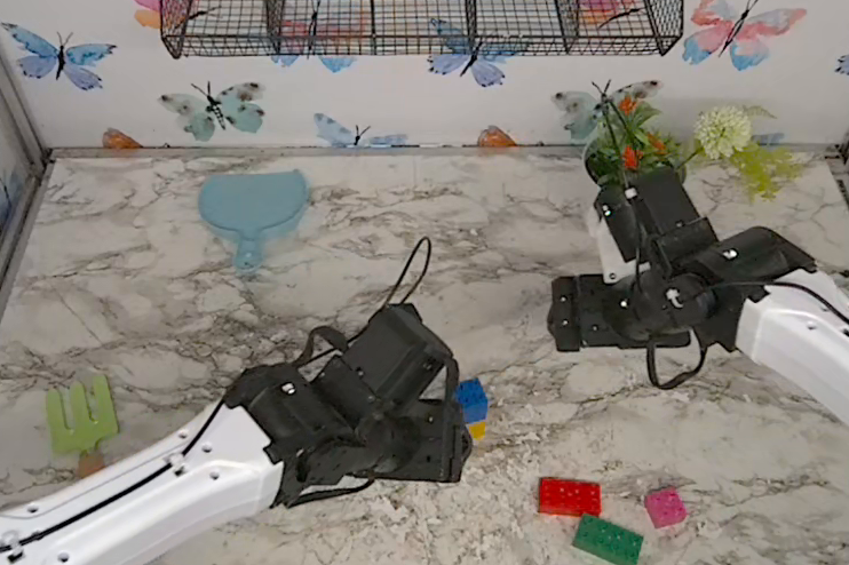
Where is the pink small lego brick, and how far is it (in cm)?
(666, 507), 88.6 cm
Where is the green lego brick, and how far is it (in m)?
(617, 546), 0.864 m
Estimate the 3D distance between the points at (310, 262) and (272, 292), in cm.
6.4
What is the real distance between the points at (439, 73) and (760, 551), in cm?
69.2
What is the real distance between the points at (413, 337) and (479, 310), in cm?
45.1
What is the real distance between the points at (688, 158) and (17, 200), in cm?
92.1
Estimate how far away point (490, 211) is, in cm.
117.0
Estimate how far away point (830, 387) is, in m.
0.54
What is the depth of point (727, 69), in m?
1.17
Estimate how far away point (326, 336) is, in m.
0.63
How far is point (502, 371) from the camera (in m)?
1.01
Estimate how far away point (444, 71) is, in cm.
117.1
